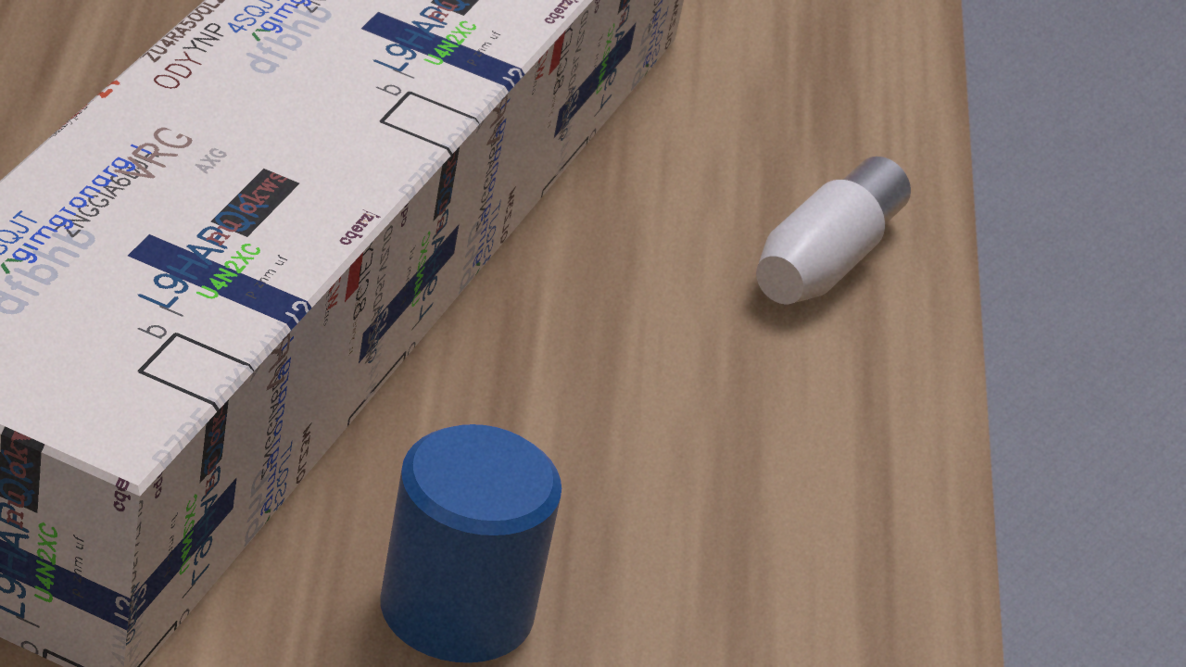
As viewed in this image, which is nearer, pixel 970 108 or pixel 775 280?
pixel 775 280

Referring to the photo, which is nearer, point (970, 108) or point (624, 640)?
point (624, 640)

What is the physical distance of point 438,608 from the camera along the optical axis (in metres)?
0.407

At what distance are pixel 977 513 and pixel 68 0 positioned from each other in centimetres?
18.6

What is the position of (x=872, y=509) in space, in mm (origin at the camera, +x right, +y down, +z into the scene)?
(43, 27, 454)

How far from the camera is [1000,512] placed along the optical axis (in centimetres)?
191.9

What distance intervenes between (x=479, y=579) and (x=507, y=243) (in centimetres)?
10.0

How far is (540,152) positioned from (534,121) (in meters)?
0.012

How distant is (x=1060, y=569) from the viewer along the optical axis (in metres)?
1.887

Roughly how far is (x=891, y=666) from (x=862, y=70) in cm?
15.3

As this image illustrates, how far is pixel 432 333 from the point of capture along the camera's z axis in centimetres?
46.9

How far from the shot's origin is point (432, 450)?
0.407 metres

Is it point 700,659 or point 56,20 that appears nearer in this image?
point 700,659

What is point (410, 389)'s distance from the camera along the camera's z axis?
458 millimetres

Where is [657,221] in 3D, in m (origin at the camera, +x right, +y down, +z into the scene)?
(0.011, -0.019, 0.501)

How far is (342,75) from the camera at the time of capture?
0.453 m

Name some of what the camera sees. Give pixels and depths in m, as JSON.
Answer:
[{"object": "cylinder", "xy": [469, 543], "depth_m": 0.398}]

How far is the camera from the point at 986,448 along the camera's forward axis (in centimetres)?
47.0
